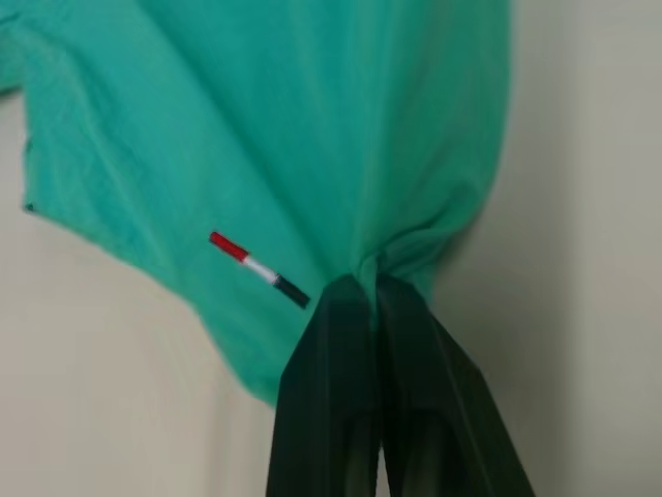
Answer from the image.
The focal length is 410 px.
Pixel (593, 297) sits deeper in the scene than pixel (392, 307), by 4 cm.
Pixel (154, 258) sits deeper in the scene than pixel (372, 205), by 6 cm.
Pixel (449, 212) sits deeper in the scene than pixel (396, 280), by 2 cm.
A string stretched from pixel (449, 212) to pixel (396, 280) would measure 3 cm.
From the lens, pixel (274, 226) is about 11 cm away.
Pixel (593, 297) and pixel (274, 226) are 9 cm apart.
